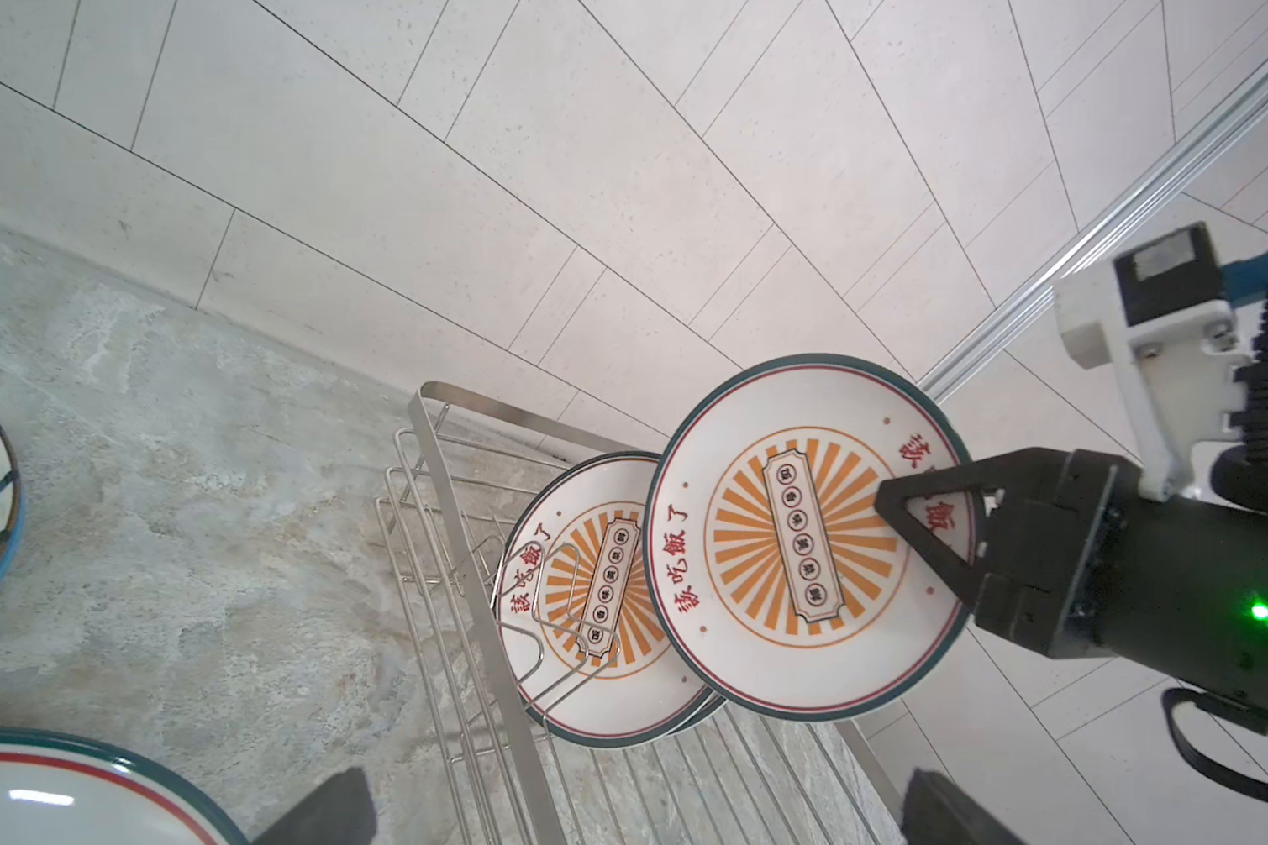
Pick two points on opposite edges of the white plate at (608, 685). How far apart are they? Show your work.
Physical span ≈ 17.6 cm
Opposite edges: (561, 474), (625, 745)
Span in the image = sqrt((625 - 561)^2 + (745 - 474)^2) = 278 px
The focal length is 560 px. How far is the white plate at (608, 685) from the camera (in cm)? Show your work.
Distance from the camera = focal length * physical span / span in the image = 560 * 17.6 / 278 = 35.5 cm
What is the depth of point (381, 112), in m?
0.408
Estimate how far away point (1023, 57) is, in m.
0.539
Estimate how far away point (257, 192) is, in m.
0.413
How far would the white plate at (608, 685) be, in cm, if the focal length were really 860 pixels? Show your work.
Distance from the camera = focal length * physical span / span in the image = 860 * 17.6 / 278 = 54.4 cm
